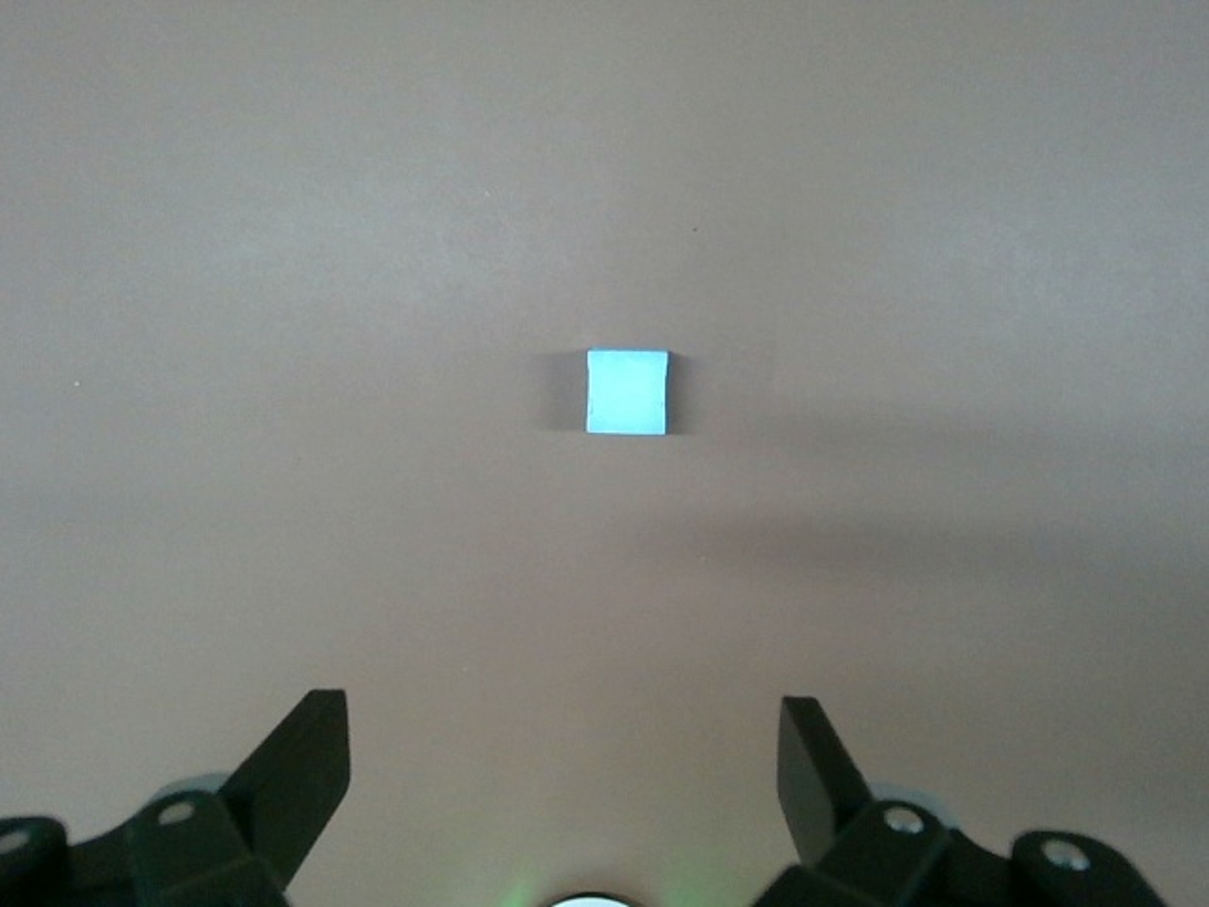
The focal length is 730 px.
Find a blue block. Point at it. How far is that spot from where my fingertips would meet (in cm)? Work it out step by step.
Where the fingertips would meet: pixel (564, 738), depth ≈ 16.4 cm
Blue block: pixel (628, 378), depth ≈ 54.6 cm
Ahead = object depth - fingertip depth = 54.6 - 16.4 = 38.2 cm
Right of the fingertips ≈ 2.3 cm
Down from the fingertips ≈ -12.4 cm
Total distance = sqrt(ahead^2 + right^2 + down^2) = sqrt(38.2^2 + 2.3^2 + (-12.4)^2) = 40.2 cm
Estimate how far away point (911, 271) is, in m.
0.583
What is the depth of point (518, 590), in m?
0.640
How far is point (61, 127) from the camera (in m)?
0.579
